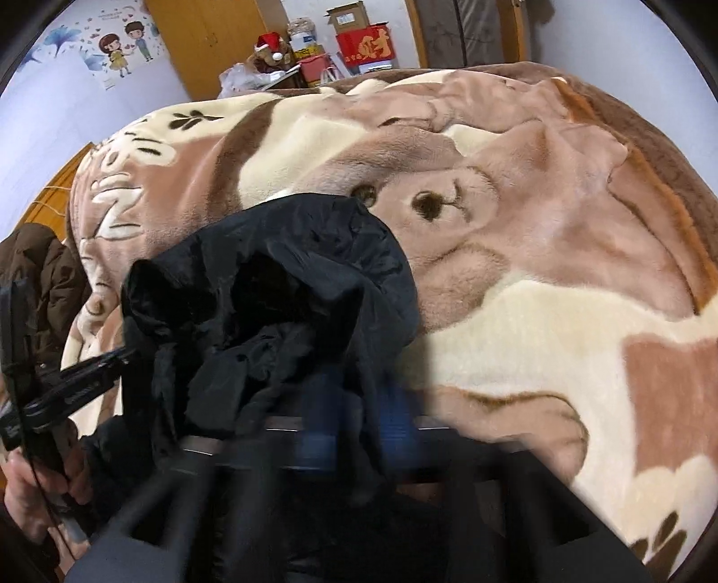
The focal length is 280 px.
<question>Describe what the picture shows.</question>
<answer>A black hooded jacket lies on a bed covered with a plush bear-patterned blanket, with a hand holding a black device at the left and boxes and other items by a wooden cabinet in the background.</answer>
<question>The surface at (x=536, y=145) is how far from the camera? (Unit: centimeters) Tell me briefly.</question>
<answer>The surface at (x=536, y=145) is at a depth of 23.4 centimetres.</answer>
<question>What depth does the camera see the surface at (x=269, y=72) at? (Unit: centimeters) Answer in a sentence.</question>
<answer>From the look of it, the surface at (x=269, y=72) is 119.4 centimetres from the camera.</answer>
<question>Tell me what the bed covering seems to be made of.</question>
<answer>It seems to be made of a soft, plush fleece-like fabric.</answer>
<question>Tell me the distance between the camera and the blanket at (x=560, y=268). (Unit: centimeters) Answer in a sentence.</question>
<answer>From the viewpoint of this photo, the blanket at (x=560, y=268) is 18.9 centimetres away.</answer>
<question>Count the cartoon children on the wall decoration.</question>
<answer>Two cartoon children.</answer>
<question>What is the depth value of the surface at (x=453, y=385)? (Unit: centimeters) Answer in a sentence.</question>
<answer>Along the camera's viewing axis, the surface at (x=453, y=385) is 17.1 centimetres out.</answer>
